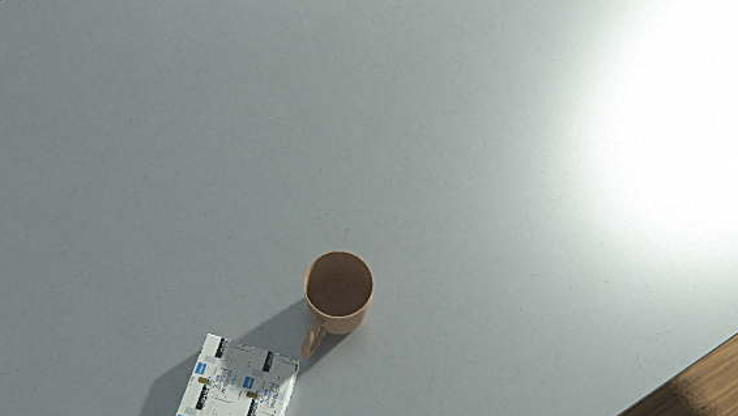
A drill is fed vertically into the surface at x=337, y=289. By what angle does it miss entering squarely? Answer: 0 deg
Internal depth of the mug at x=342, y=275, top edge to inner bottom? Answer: 76 mm
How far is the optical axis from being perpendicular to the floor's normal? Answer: 63 deg
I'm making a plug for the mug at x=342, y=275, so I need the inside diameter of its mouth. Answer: 73 mm
